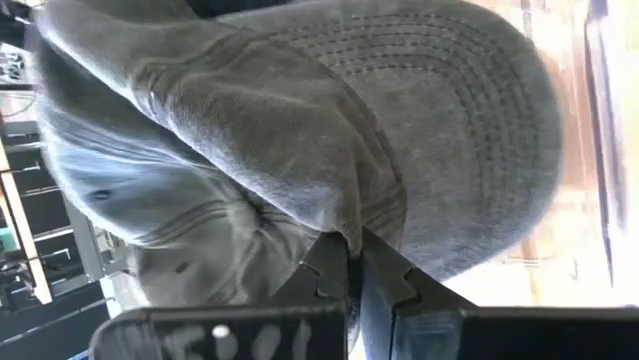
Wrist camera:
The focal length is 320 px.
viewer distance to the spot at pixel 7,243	191.1 cm
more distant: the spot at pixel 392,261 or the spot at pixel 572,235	the spot at pixel 572,235
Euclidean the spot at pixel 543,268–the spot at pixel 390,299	17.3 cm
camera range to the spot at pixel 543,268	18.8 cm
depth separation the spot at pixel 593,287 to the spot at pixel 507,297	3.1 cm
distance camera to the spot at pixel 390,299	6.3 cm
